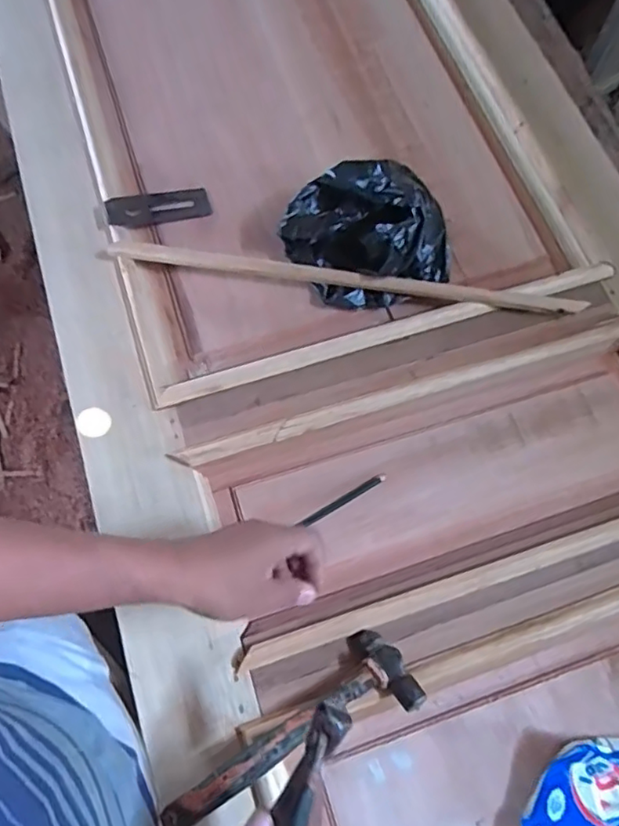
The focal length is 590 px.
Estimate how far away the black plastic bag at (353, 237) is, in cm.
69.9
